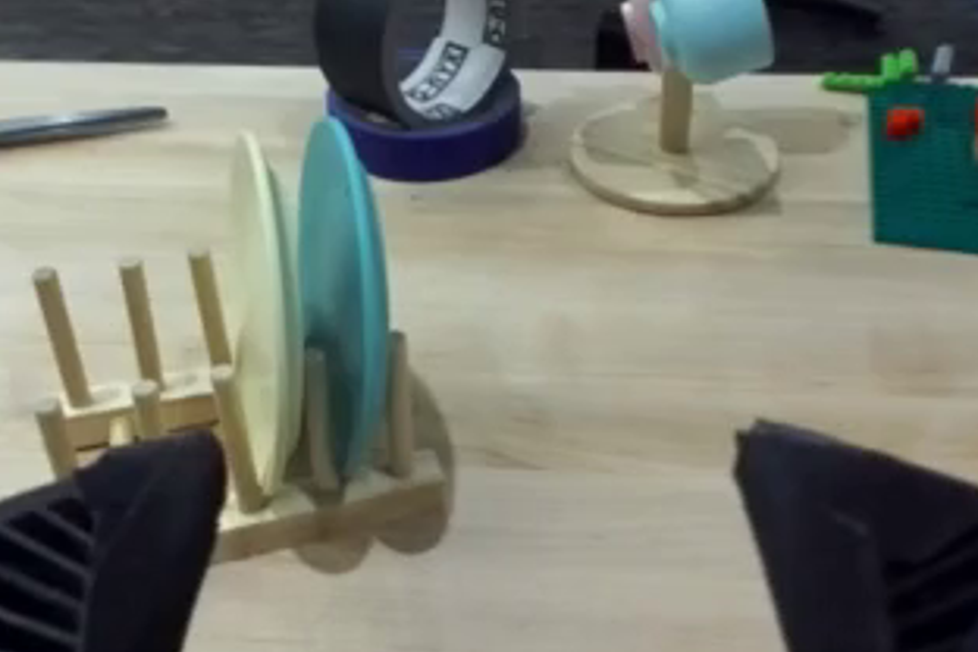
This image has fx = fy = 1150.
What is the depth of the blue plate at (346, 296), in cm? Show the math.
Actual size ≈ 10.6 cm
Edges: (328, 120), (360, 469)
Size in the image = √((360 − 328)² + (469 − 120)²) = 350 px
Depth = focal length × actual size ÷ size in the image = 1150 × 10.6 ÷ 350 = 34.8 cm
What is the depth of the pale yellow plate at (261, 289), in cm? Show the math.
Actual size ≈ 10.3 cm
Edges: (239, 139), (285, 462)
Size in the image = √((285 − 239)² + (462 − 139)²) = 326 px
Depth = focal length × actual size ÷ size in the image = 1150 × 10.3 ÷ 326 = 36.3 cm
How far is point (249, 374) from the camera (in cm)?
38.2
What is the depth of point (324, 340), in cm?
33.8
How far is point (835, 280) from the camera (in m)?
0.485
